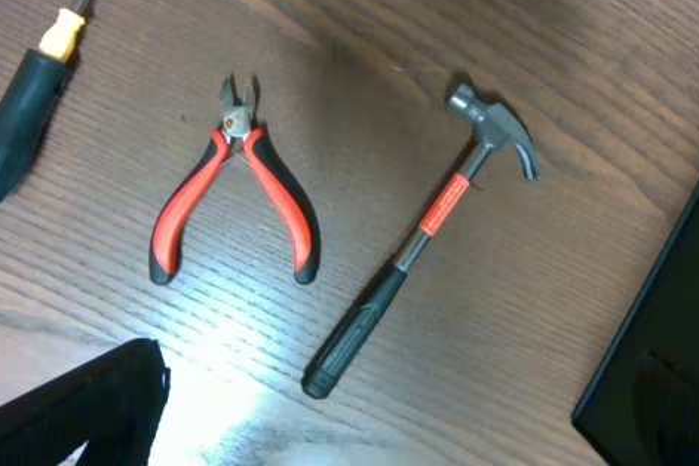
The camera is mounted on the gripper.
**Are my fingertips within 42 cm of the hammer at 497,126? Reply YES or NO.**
YES

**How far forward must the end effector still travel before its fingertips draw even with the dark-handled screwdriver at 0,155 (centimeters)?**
13.1 cm along the approach axis.

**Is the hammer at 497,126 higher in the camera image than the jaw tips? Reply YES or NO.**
YES.

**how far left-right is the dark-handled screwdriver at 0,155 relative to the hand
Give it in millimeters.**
About 180 mm to the left, I think.

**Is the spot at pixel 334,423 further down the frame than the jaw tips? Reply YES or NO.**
YES.

